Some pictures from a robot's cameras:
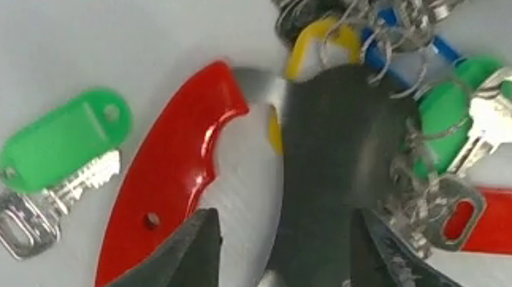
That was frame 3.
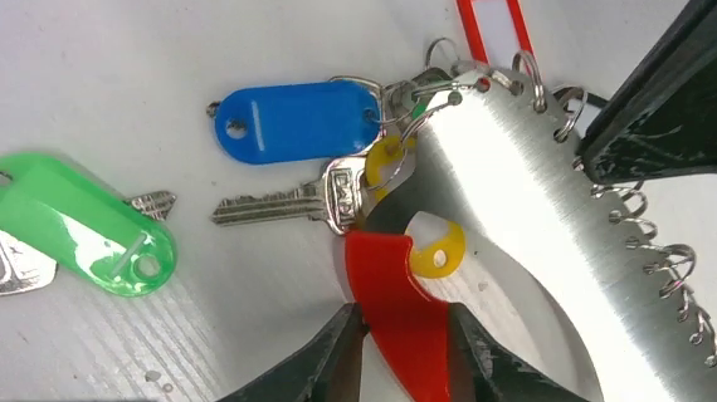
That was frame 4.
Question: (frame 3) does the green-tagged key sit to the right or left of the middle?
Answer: right

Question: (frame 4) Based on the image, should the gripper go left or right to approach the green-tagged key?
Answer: left

